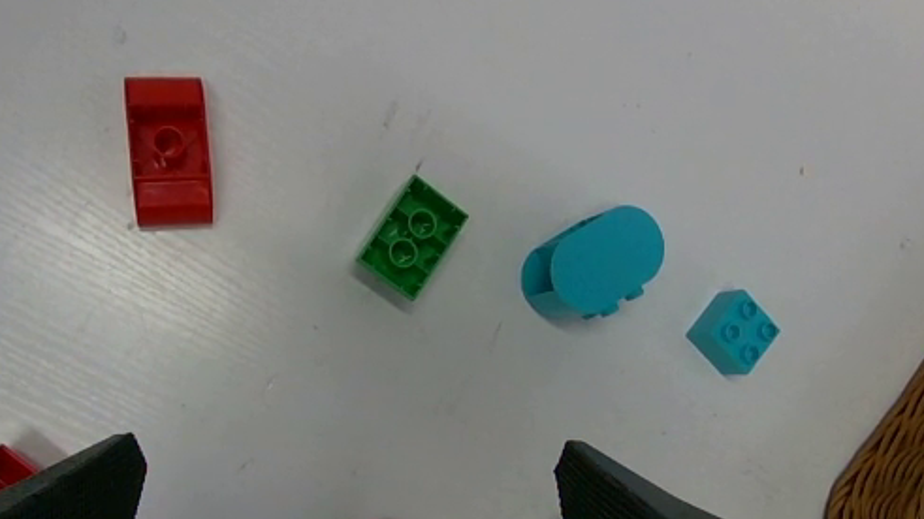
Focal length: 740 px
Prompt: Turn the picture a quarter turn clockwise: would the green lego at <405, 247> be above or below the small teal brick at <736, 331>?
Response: Above.

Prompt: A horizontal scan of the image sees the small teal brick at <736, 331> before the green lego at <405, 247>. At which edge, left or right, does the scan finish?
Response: Left.

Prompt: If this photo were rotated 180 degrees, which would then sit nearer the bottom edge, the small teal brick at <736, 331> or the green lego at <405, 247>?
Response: The green lego.

